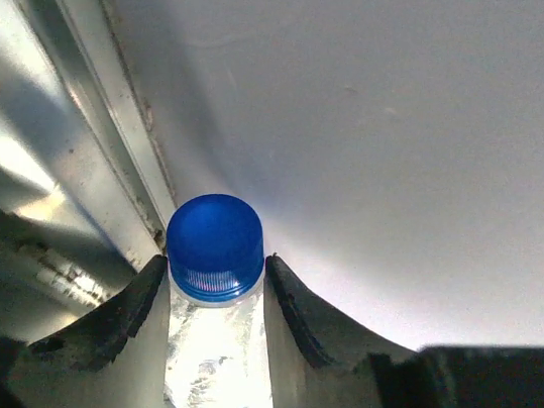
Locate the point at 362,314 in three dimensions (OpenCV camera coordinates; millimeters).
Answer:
(31, 39, 155)

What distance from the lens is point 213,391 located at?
0.17 meters

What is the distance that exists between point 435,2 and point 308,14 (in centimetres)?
2.0

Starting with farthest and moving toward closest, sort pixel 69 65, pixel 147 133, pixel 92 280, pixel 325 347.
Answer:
pixel 147 133 > pixel 92 280 > pixel 69 65 > pixel 325 347

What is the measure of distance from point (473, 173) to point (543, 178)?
10 millimetres

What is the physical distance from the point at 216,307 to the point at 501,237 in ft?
0.27

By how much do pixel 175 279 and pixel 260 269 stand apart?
27mm

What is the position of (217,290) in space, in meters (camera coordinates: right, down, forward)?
(-0.016, 0.026, 0.128)

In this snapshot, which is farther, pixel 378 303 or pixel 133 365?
pixel 378 303

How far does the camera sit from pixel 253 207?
0.15 metres

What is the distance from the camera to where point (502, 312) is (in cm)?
10.6

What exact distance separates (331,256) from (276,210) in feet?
0.07

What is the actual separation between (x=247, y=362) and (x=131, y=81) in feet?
0.35

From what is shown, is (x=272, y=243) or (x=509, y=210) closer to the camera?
(x=509, y=210)

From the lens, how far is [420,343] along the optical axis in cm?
14.5

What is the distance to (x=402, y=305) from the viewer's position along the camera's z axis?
13.3 cm

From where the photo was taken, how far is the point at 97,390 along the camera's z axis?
0.190ft

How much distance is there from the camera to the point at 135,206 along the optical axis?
16.3 centimetres

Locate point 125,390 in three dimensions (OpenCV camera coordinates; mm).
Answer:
(-26, 33, 74)

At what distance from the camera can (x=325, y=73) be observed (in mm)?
78

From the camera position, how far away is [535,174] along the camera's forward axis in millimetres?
70

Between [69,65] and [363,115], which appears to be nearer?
[363,115]

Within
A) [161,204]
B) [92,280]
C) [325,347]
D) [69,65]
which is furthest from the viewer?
[161,204]
